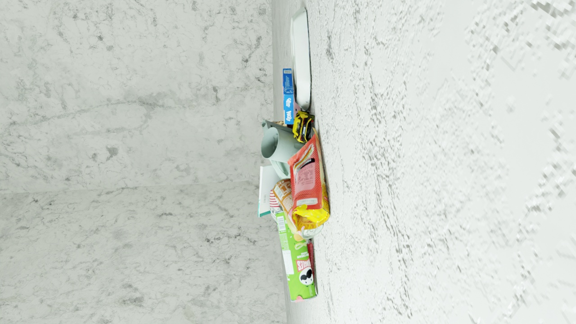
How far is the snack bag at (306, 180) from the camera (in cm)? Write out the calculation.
Edge pixels: (304, 144), (317, 227)
Real span across the view: about 18.1 cm
Span in the image = sqrt((317 - 304)^2 + (227 - 144)^2) = 84 px
Focal length: about 410 px
Distance from the camera = focal length * real span / span in the image = 410 * 18.1 / 84 = 88.3 cm
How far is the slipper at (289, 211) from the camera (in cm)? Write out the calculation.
Edge pixels: (287, 180), (298, 237)
Real span across the view: about 14.6 cm
Span in the image = sqrt((298 - 287)^2 + (237 - 180)^2) = 58 px
Distance from the camera = focal length * real span / span in the image = 410 * 14.6 / 58 = 103.2 cm
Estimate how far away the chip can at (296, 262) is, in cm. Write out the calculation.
Edge pixels: (282, 211), (297, 301)
Real span across the view: about 24.1 cm
Span in the image = sqrt((297 - 282)^2 + (301 - 211)^2) = 91 px
Distance from the camera = focal length * real span / span in the image = 410 * 24.1 / 91 = 108.6 cm
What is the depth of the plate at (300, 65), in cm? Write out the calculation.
Edge pixels: (298, 10), (303, 110)
Real span across the view: about 25.9 cm
Span in the image = sqrt((303 - 298)^2 + (110 - 10)^2) = 100 px
Distance from the camera = focal length * real span / span in the image = 410 * 25.9 / 100 = 106.2 cm
